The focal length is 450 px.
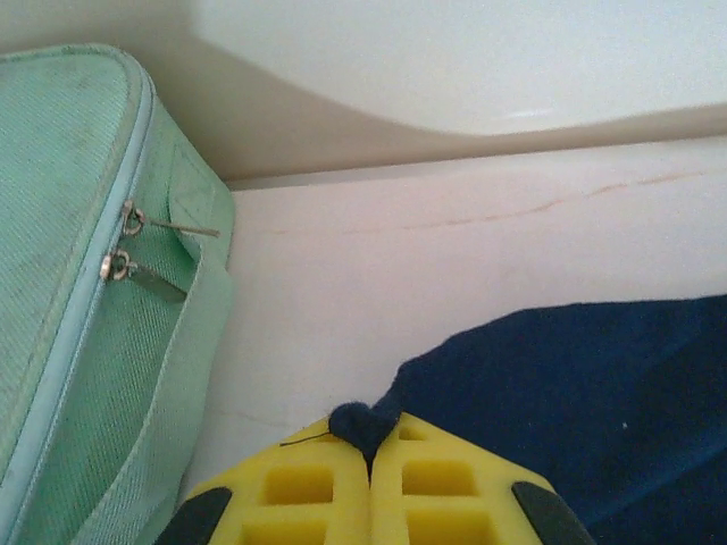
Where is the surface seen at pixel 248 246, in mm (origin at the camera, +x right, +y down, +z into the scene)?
(-62, -13, 238)

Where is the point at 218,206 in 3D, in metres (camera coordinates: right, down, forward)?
(-0.073, -0.033, 0.225)

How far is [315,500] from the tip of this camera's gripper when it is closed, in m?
0.025

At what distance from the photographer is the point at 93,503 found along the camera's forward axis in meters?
0.136

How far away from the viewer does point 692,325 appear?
6.88 inches

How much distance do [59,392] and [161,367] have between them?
0.099ft

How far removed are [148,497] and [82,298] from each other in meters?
0.074

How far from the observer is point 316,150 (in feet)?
0.828

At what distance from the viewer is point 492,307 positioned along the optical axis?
199 mm

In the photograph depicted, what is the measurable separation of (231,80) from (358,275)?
0.366 feet

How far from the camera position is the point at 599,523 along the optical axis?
15.0cm

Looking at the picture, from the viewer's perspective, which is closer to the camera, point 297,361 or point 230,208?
point 297,361

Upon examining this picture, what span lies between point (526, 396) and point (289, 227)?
142 mm

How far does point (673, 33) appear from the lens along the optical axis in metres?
0.184

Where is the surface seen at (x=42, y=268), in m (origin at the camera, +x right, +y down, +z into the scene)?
(-0.104, -0.001, 0.143)

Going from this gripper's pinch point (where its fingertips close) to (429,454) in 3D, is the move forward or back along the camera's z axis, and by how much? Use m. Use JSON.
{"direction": "back", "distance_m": 0.021}

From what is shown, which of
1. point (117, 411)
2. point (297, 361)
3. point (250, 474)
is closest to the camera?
point (250, 474)

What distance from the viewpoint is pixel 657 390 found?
0.547ft

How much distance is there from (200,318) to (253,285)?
0.184 ft

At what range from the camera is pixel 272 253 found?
0.233 meters

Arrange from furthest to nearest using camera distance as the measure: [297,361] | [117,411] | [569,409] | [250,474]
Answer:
[297,361] → [569,409] → [117,411] → [250,474]

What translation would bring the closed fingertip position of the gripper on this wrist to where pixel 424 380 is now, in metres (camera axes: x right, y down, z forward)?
(0.023, 0.010, 0.091)

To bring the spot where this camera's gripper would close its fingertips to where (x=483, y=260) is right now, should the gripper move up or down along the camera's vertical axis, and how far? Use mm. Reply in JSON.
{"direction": "up", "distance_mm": 40}

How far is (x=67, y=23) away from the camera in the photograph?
18.8 centimetres

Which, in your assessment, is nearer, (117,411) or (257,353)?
(117,411)

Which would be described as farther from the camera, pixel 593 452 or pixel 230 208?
pixel 230 208

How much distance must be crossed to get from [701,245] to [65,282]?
0.247 metres
